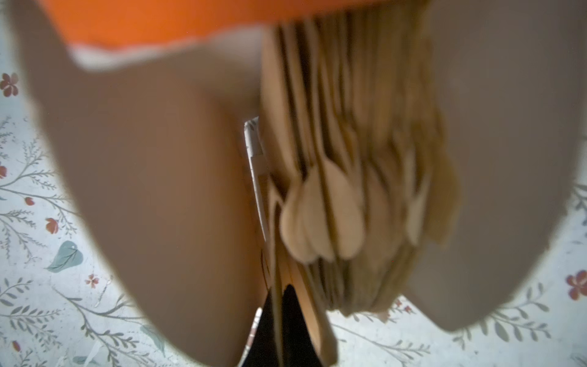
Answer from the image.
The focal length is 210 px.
* **closest between the spot at pixel (73, 271) and the spot at pixel (281, 319):** spot at pixel (281, 319)
* **the spot at pixel (403, 336) vs the spot at pixel (273, 338) farther:** spot at pixel (403, 336)
* **the spot at pixel (380, 339) distance to camera (cm):** 14
* **sensor-to-spot at pixel (520, 355) distance (cm):** 13
* **est. distance the spot at pixel (281, 319) to the spot at pixel (73, 271) (cm):** 18
* **the spot at pixel (110, 314) camera range (cm):** 16
